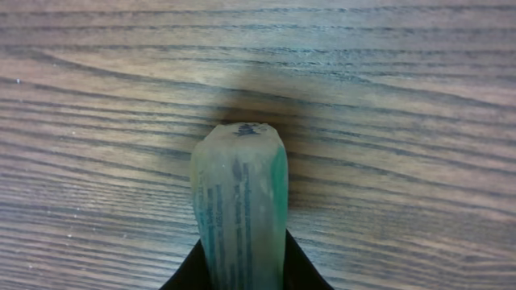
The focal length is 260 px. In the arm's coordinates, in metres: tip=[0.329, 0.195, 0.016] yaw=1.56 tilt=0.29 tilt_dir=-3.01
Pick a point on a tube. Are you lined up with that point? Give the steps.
Tube: at (239, 201)
Spot straight below the gripper: (254, 239)
Error right in the image: about -0.003 m
Error up in the image: about 0.023 m
Image right, in the arm's axes = (cos(yaw), sin(yaw)) = (cos(1.56), sin(1.56)) = (0.011, 1.000)
Image up, in the arm's axes = (-sin(yaw), cos(yaw)) = (-1.000, 0.011)
Move = error right * image right + error up * image up = -0.003 * (0.011, 1.000) + 0.023 * (-1.000, 0.011) = (-0.023, -0.003) m
Goal = tip + move = (0.329, 0.195) + (-0.023, -0.003) = (0.306, 0.192) m
Distance to move = sqrt((-0.023)^2 + (-0.003)^2) = 0.023 m
Lined up (within 0.02 m)? 0.023 >= 0.02, so no
